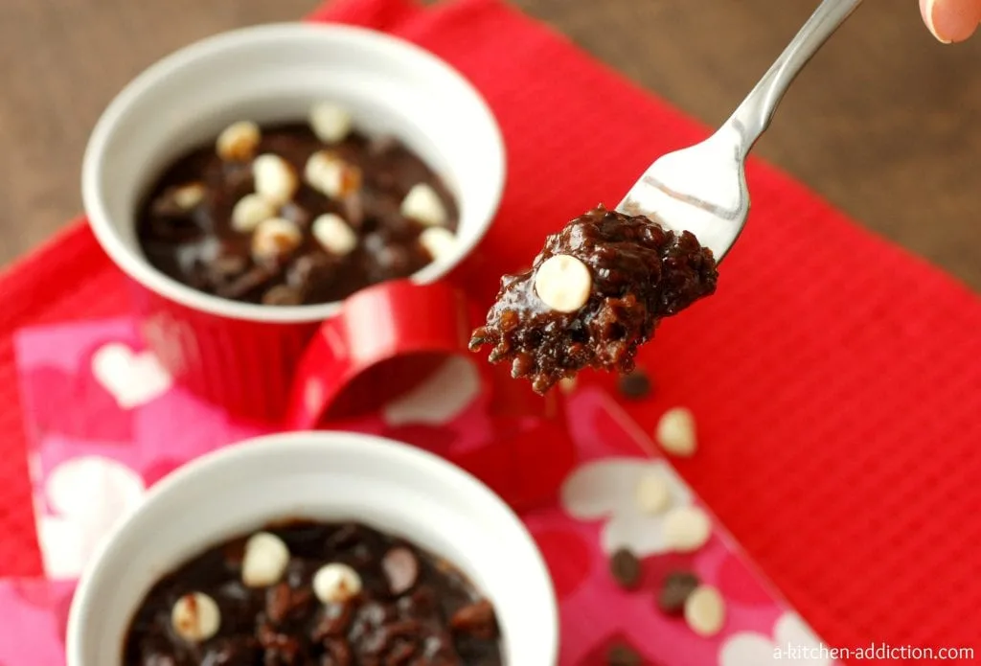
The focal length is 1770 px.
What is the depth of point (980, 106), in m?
0.48
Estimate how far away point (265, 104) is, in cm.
41.7
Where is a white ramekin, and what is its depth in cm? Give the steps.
Location: (270, 93)
Endpoints: (134, 296), (425, 52)
Span in pixels = √((425 − 134)² + (296 − 52)²) = 380 px
Physical span ≈ 8.6 cm
Depth = focal length × physical span / span in pixels = 1770 × 8.6 / 380 = 40.1 cm
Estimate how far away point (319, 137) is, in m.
0.42
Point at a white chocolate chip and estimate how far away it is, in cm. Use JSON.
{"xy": [563, 283], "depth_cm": 29.4}
